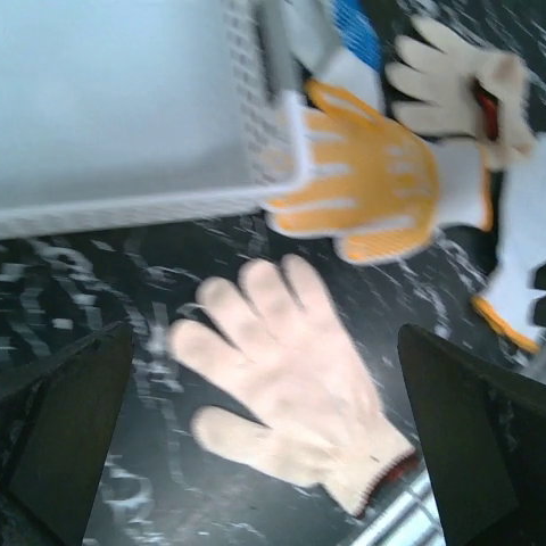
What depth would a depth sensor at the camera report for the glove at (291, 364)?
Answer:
Maybe 340mm.
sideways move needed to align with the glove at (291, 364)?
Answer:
About 19mm right.
